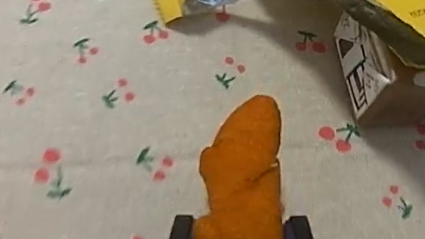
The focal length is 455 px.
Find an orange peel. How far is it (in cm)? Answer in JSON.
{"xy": [242, 200], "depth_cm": 11.4}
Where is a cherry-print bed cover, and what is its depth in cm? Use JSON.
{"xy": [23, 67], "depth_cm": 16.8}
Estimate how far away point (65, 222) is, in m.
0.144
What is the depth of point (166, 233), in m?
0.149
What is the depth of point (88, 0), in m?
0.188
